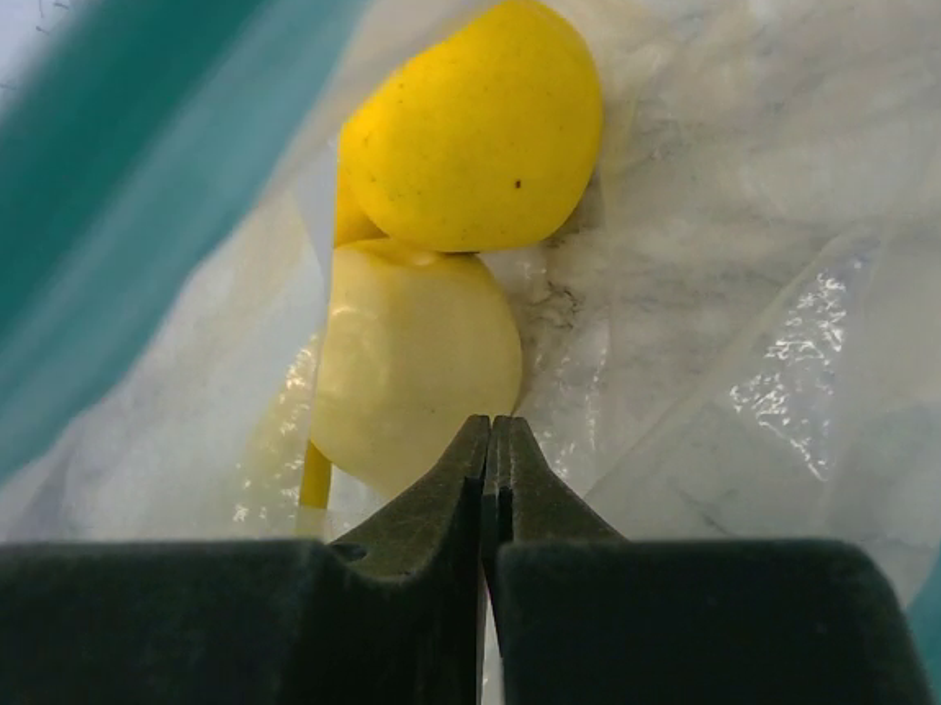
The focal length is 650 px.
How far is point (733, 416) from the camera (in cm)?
18.1
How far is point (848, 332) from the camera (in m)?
0.163
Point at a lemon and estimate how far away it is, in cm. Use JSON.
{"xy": [419, 354], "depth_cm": 19.8}
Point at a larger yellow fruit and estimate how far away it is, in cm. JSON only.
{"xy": [467, 156], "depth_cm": 18.8}
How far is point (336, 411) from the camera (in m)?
0.199
